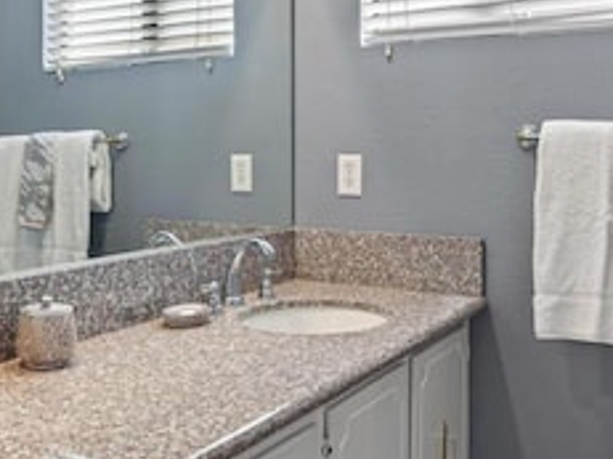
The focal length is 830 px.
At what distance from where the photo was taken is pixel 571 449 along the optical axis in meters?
2.25

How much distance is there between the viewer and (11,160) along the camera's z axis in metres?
1.60

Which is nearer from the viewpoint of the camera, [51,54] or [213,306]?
[51,54]

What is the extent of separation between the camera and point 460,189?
2305 millimetres

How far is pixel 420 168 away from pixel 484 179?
172 millimetres

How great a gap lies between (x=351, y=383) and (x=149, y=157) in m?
0.78

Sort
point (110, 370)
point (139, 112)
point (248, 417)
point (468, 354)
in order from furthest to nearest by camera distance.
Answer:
point (468, 354)
point (139, 112)
point (110, 370)
point (248, 417)

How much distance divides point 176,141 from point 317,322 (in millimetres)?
598

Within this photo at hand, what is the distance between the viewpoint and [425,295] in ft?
7.58

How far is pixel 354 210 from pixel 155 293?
28.4 inches

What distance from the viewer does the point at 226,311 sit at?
2.10m

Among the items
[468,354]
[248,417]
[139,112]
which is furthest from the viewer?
[468,354]

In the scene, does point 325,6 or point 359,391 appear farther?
point 325,6

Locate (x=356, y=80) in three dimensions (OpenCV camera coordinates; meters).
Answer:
(0.14, -0.43, 2.40)

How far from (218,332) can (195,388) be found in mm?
444

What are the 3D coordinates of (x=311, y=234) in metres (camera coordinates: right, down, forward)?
(0.00, 0.01, 2.50)

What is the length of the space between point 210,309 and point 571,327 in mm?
861

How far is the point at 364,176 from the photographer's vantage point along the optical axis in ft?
7.94

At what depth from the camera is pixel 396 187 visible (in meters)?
2.38

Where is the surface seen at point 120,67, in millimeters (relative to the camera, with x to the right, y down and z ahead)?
(-444, -386, 1909)

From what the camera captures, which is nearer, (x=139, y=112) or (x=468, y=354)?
(x=139, y=112)

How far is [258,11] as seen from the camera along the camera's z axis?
2.36m

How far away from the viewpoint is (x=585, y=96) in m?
2.14
